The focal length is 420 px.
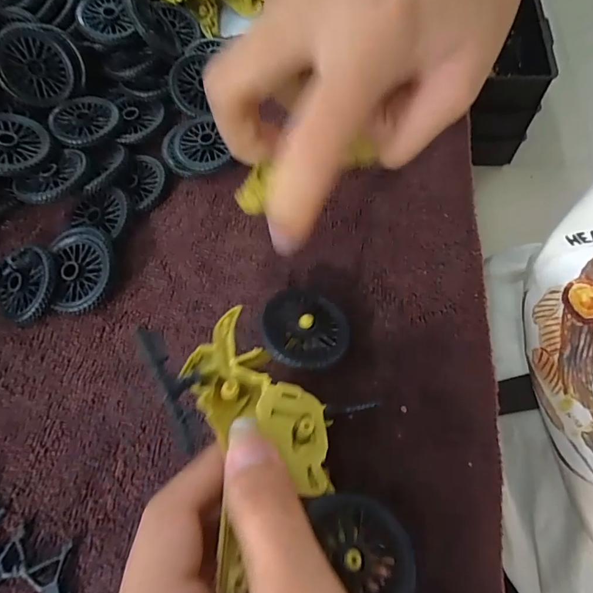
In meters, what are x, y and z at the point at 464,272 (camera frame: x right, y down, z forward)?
(0.079, -0.011, 0.196)

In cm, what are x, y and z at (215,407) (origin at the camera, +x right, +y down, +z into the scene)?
(-2.9, 3.9, 14.7)

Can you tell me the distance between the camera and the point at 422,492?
0.513ft

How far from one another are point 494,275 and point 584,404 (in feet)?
0.464

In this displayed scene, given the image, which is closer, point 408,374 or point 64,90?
point 408,374

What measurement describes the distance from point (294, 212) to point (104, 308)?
11.7 cm

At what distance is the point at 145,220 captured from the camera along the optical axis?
0.224 meters

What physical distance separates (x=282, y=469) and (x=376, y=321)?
8.6cm

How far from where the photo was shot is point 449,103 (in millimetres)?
149

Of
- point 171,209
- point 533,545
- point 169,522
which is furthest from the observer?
point 533,545

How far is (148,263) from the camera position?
0.212m

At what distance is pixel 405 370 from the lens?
0.177 metres

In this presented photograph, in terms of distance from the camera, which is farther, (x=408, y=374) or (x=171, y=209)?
(x=171, y=209)

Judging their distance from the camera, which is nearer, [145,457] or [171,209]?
[145,457]

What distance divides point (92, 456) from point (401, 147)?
17.7 cm

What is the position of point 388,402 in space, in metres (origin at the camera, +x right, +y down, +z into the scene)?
(0.038, 0.044, 0.170)

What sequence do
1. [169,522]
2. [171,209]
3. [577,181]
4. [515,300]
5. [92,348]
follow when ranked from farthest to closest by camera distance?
[577,181] → [515,300] → [171,209] → [92,348] → [169,522]

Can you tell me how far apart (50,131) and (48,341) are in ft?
0.375

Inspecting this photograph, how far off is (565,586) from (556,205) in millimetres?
1173

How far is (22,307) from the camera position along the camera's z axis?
0.652ft

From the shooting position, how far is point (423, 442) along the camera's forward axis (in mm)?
164

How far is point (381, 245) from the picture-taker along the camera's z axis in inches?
8.05

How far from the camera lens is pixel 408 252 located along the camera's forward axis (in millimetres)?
201
